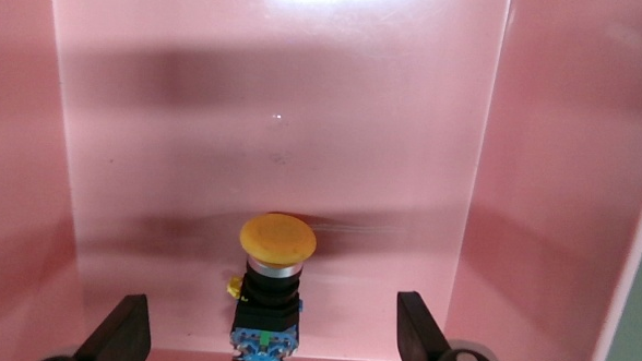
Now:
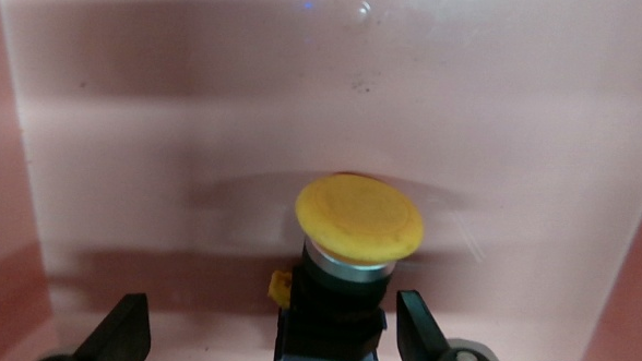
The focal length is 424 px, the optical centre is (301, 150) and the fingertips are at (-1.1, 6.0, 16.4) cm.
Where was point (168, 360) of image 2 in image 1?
[163, 343]
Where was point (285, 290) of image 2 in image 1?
[237, 288]
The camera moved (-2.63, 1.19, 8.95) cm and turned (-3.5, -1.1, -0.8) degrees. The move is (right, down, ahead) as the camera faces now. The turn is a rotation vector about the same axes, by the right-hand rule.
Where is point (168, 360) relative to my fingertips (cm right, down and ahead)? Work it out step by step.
Match in image 1: (163, 343)
Lens distortion: small
Corrected for the turn = (163, 343) rotated by (3.5, 1.1, 0.8) degrees = (173, 310)
Parallax in y = 310 - 360 = -50 px
Pixels from centre = 310 - 150 = 160 px
Depth = (focal length * move down - pixels from centre * move ahead) / parallax = (424 * 1.19 - 160 * 8.95) / (-50) = (504.56 - 1432) / (-50) = -927.44 / (-50) = 18.5 cm
Right of the camera: about -5.9 cm
Down from the camera: about 9.3 cm
From the fingertips = (right, down, depth) - fingertips = (-5.9, 9.3, 18.5) - (-1.1, 6.0, 16.4) = (-4.8, 3.3, 2.1) cm
Would the fingertips close on that exact spot? no
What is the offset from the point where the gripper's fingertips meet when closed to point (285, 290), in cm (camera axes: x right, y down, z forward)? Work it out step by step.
Match in image 1: (237, 288)
Lens distortion: small
Corrected for the turn = (237, 288) rotated by (3.5, 1.1, 0.8) degrees = (245, 259)
Parallax in x = 245 - 285 = -40 px
Pixels from centre = 245 - 301 = -56 px
Depth = (focal length * move right - pixels from centre * move ahead) / parallax = (424 * (-2.63) - (-56) * 8.95) / (-40) = (-1115.12 - (-501.2)) / (-40) = -613.92 / (-40) = 15.3 cm
Right of the camera = (x - centre x) * depth / focal length = (285 - 301) * 15.3 / 424 = -0.6 cm
Down from the camera = (y - centre y) * depth / focal length = (290 - 150) * 15.3 / 424 = 5.1 cm
From the fingertips = (right, down, depth) - fingertips = (-0.6, 5.1, 15.3) - (-1.1, 6.0, 16.4) = (0.5, -0.9, -1.1) cm
Would the fingertips close on that exact spot? yes
